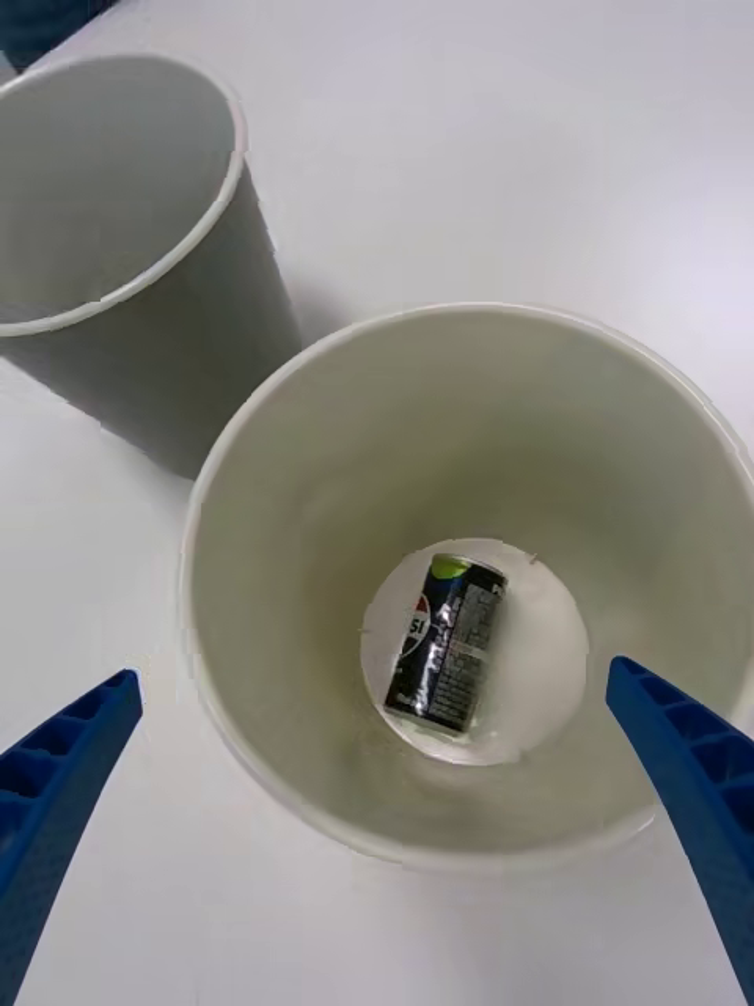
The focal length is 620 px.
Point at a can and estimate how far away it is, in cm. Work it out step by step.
Pixel: (445, 638)
Edges: (424, 721), (476, 564)
Size in pixels = √((476 − 424)² + (721 − 564)²) = 165 px
Real size ≈ 9.8 cm
Distance = focal length × real size ÷ size in pixels = 620 × 9.8 ÷ 165 = 36.8 cm
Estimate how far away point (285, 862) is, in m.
0.390
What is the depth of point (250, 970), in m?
0.368
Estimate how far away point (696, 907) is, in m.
0.359
